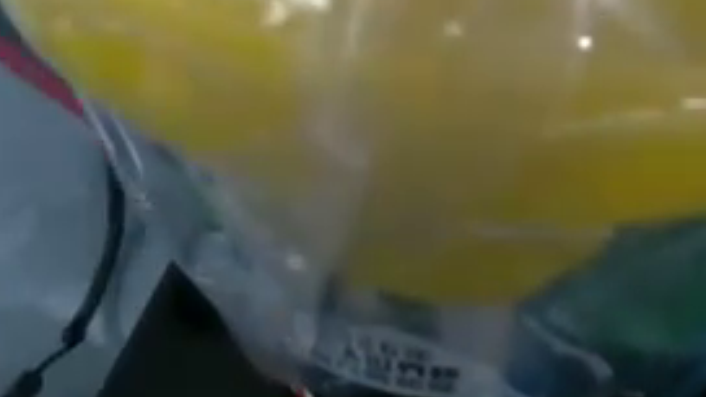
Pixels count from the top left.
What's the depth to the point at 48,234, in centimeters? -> roughly 117.6 cm
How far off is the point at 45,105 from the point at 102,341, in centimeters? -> roughly 34.9 cm
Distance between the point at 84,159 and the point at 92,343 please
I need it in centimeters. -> roughly 25.1 cm
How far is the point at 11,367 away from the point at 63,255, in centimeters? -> roughly 15.0 cm
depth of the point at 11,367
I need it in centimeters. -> roughly 113.3 cm
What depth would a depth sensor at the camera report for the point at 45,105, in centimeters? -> roughly 122.9 cm
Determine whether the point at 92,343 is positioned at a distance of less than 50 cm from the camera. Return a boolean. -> false
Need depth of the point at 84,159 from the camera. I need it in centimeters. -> roughly 120.1 cm
